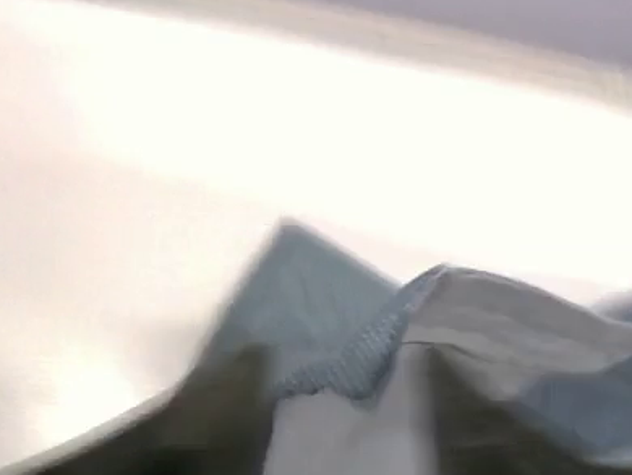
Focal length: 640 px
What's nearer the camera in this picture, the spot at column 422, row 328 or the spot at column 362, row 41? the spot at column 422, row 328
In this picture, how far from the camera is the spot at column 363, row 5? 0.430m
What depth would a depth sensor at the camera report for the spot at column 98, row 242? 0.394m
The spot at column 148, row 446 and the spot at column 334, row 2: which of them is farther from the lens? the spot at column 334, row 2
How far is the spot at column 360, row 339 from where the picture was taken? 0.382m
